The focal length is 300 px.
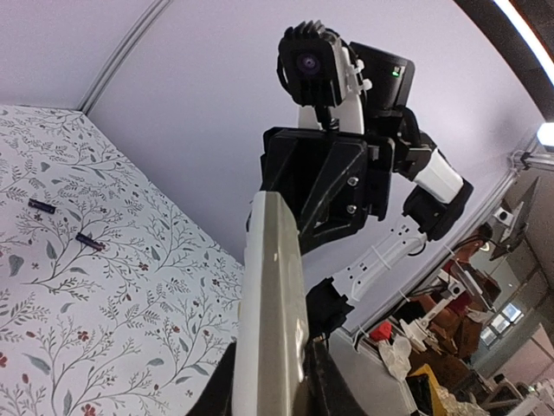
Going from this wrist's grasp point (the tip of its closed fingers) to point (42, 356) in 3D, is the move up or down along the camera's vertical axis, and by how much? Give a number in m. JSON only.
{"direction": "down", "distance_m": 0.095}

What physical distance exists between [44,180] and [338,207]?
452mm

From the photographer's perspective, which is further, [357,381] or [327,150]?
[357,381]

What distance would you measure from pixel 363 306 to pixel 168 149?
683 millimetres

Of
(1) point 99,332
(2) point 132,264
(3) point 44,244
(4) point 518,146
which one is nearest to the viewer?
(1) point 99,332

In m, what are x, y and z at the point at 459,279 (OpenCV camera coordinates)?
(0.540, 0.221, 0.732)

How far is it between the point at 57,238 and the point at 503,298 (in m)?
5.047

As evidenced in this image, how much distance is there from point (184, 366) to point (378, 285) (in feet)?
1.954

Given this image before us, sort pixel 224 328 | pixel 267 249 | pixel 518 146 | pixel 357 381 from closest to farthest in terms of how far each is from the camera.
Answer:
1. pixel 267 249
2. pixel 224 328
3. pixel 357 381
4. pixel 518 146

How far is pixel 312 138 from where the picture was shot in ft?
0.658

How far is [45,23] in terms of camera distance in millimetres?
375

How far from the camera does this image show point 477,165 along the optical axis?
26.75 inches

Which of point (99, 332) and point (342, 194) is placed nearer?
point (342, 194)

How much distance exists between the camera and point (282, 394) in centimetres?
6.1

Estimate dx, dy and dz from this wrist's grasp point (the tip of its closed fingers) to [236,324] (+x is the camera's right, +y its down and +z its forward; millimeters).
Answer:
(-67, 160, 394)

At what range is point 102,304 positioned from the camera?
31.0 cm

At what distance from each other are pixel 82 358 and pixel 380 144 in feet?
1.120

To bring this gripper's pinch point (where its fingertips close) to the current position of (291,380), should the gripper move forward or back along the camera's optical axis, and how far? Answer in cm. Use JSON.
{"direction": "back", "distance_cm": 2.7}

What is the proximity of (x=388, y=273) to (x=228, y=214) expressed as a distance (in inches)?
18.09

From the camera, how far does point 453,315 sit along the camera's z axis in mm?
3294

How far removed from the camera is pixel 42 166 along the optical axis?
1.284ft

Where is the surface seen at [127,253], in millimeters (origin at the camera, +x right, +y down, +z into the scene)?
(-231, 78, 422)

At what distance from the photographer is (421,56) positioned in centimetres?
63.4

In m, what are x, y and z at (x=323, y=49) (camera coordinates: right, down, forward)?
(0.028, -0.089, 0.154)

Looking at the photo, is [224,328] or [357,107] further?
[224,328]

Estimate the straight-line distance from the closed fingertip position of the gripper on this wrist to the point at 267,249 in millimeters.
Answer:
38

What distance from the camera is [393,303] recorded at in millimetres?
764
